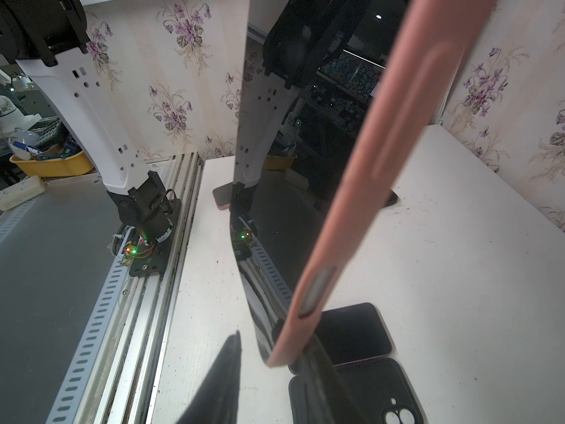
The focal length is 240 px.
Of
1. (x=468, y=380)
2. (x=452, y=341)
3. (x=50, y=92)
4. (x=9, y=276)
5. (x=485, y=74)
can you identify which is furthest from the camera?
(x=485, y=74)

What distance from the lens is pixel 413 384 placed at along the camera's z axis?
0.32 metres

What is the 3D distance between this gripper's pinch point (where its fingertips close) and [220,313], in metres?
0.34

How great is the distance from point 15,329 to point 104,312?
16.0cm

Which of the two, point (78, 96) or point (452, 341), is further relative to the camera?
point (452, 341)

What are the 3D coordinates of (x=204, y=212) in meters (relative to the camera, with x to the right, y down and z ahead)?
(-0.189, 0.001, 0.560)

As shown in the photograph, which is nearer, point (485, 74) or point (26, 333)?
point (26, 333)

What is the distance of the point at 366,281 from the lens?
41.9 cm

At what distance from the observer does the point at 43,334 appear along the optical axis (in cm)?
39.0

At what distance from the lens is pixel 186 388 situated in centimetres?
33.0

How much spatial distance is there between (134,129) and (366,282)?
2.364ft

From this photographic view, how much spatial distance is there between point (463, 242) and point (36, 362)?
75.7 centimetres

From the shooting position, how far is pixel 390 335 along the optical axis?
0.36 m

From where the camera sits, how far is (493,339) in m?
0.35

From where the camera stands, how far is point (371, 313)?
0.37 m

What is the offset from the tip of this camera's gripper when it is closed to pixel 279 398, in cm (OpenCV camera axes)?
(0.2, 18.1, 22.2)

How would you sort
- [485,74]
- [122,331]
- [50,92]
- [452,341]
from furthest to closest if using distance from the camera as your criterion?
[485,74] → [122,331] → [452,341] → [50,92]

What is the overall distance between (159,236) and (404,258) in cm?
48.3

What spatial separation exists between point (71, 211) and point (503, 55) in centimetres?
111.9

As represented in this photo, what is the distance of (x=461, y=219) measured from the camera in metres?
0.49

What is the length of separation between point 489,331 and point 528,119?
441mm

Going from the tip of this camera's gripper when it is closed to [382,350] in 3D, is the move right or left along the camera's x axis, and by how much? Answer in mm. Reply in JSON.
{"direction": "right", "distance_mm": 145}

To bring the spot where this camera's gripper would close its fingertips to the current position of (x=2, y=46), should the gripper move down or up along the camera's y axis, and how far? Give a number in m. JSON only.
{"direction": "up", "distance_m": 0.213}

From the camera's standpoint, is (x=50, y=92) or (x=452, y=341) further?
(x=452, y=341)

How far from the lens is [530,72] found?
52.3 cm

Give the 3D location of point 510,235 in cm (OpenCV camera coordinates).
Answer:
(41.4, 4.0, 46.1)

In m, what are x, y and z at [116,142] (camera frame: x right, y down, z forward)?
(-0.258, -0.102, 0.352)
